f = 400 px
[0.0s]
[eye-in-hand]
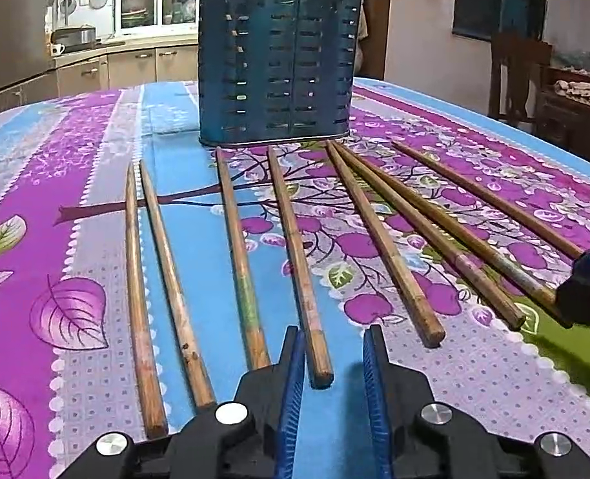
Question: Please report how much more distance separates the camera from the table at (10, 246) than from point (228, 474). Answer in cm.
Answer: 11.9 cm

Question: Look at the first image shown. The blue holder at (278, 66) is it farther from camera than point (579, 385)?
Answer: yes

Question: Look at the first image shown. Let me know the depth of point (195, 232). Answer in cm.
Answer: 20.4 cm

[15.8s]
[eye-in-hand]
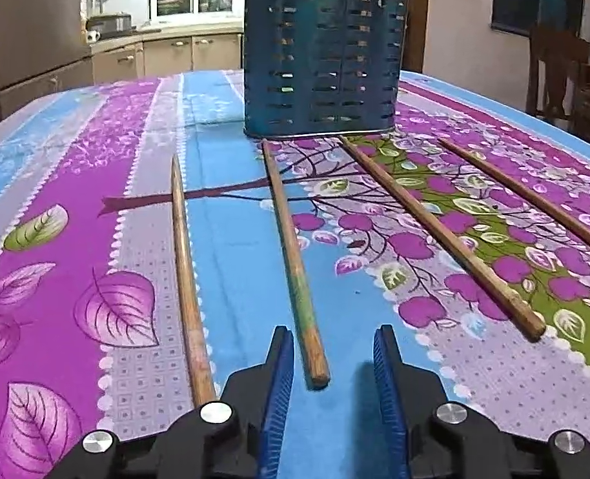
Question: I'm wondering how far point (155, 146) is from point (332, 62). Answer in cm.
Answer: 16.4 cm

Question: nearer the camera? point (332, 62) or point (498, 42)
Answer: point (332, 62)

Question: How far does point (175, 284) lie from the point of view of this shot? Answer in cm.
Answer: 16.6 cm

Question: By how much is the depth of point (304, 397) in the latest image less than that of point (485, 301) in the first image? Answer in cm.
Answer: 4.1 cm

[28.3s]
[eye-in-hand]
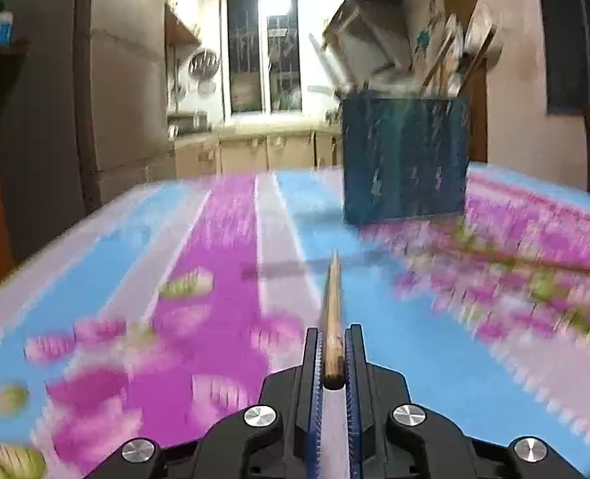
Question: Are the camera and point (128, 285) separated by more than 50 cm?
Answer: no

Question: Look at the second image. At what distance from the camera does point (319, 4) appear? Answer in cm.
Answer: 27.5 cm

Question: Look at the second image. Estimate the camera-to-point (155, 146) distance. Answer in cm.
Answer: 31.9 cm

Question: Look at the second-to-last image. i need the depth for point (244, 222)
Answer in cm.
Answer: 21.0 cm

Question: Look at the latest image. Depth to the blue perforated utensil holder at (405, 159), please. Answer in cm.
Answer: 39.2 cm

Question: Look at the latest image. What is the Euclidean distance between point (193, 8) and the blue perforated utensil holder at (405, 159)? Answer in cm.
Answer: 314.7 cm

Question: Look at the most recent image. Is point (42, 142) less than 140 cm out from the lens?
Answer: yes

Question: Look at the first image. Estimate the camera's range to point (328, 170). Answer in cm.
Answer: 28.7 cm

